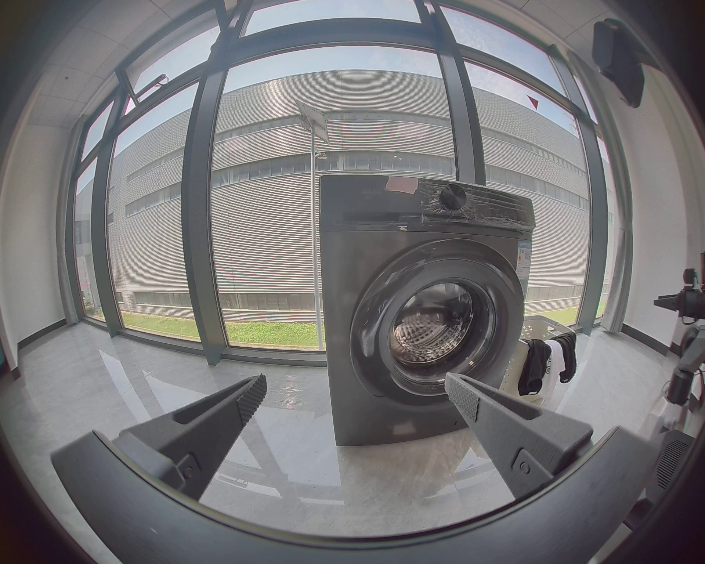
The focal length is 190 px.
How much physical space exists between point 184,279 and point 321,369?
41.84 inches

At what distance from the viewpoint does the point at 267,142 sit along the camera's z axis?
862 millimetres

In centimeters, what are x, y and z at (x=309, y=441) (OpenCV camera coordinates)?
(-15.5, 59.7, 57.2)

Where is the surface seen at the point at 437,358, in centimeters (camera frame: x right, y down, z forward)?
(27.6, 24.5, 55.5)

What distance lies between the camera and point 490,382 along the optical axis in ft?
1.67

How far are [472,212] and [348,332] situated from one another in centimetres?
40.8

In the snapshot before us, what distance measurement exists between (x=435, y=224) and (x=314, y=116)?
96.1 centimetres

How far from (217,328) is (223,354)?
17.7 cm

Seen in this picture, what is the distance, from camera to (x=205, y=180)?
2.825ft

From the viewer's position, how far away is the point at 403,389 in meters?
0.49

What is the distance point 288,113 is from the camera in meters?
0.82

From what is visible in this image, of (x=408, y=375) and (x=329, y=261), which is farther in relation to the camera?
(x=408, y=375)

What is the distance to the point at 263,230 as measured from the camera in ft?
3.19

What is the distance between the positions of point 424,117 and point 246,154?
1.02 meters

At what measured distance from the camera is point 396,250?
1.344ft

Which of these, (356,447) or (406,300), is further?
(356,447)

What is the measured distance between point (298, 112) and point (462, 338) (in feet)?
4.33

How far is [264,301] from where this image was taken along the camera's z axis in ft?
3.47

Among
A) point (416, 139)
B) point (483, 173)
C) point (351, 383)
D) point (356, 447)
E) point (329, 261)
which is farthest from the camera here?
point (416, 139)

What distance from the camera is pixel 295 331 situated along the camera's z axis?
1091mm

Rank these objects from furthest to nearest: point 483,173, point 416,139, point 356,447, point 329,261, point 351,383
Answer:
point 416,139
point 483,173
point 356,447
point 351,383
point 329,261

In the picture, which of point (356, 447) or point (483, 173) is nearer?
point (356, 447)

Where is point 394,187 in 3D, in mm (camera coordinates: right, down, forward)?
(93, -203, 379)
